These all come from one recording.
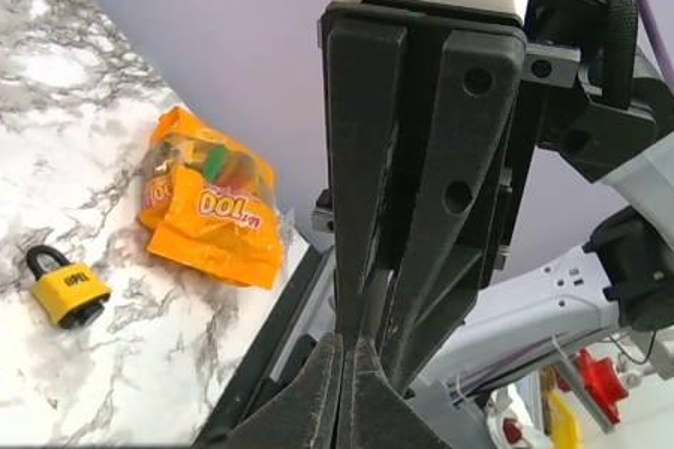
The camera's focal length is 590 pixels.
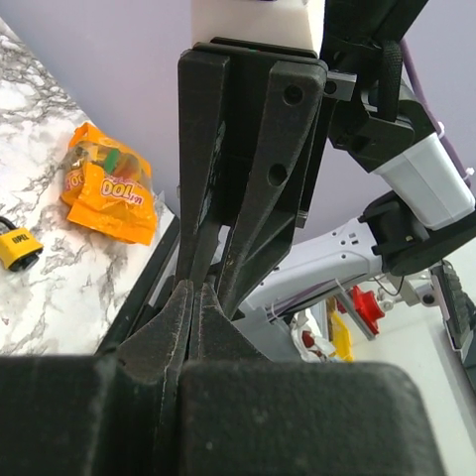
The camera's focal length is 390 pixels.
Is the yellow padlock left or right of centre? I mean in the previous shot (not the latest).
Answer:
left
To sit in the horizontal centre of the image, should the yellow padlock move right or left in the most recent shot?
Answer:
right
